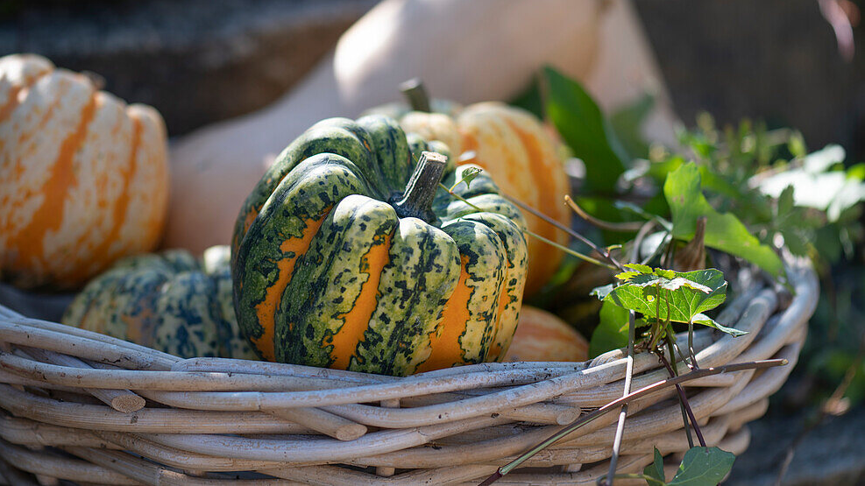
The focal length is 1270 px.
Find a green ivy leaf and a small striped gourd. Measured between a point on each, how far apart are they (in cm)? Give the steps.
Green ivy leaf: at (670, 295), depth ~ 44.5 cm
Small striped gourd: at (377, 255), depth ~ 45.0 cm
Difference in the image plane ~ 10.3 cm
Depth difference = 45.0 - 44.5 = 0.5 cm
Total distance = sqrt(difference in the image plane**2 + depth difference**2) = sqrt(10.3**2 + 0.5**2) = 10.3 cm
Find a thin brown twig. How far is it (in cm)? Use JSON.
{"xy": [627, 399], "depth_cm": 43.6}
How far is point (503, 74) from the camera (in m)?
0.731
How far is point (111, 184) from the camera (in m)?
0.590
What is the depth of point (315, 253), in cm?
45.7
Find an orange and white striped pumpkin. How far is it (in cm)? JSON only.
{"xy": [43, 173], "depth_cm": 57.0}
